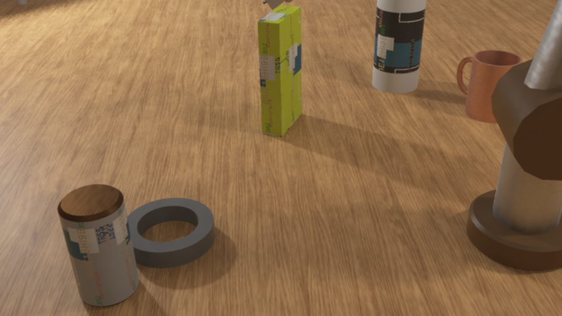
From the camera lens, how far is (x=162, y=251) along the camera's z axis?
0.68 metres

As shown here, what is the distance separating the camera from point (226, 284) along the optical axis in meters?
0.67

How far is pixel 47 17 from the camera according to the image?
63.10 inches

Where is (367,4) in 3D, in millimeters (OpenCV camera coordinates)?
(245, -432, 1647)

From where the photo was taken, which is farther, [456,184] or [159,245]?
[456,184]

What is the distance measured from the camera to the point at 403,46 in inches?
42.03

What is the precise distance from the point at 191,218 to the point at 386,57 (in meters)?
0.53

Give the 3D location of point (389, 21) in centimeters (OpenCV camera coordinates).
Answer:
(19.5, -24.7, 105.3)

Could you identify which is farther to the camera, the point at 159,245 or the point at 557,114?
the point at 159,245

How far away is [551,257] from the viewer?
66.0 centimetres

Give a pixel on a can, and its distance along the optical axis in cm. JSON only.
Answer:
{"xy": [99, 244], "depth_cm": 59.3}

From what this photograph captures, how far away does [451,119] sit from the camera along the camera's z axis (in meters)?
1.01

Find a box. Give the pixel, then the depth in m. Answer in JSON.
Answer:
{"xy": [280, 69], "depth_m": 0.912}

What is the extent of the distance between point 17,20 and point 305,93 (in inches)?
36.52

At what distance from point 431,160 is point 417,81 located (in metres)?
0.28

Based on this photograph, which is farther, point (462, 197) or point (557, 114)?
point (462, 197)

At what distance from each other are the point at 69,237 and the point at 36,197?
0.27m

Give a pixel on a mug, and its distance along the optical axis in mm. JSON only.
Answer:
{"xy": [484, 81], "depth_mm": 970}

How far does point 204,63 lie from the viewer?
1274 millimetres

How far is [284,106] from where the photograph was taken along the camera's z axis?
95.6cm
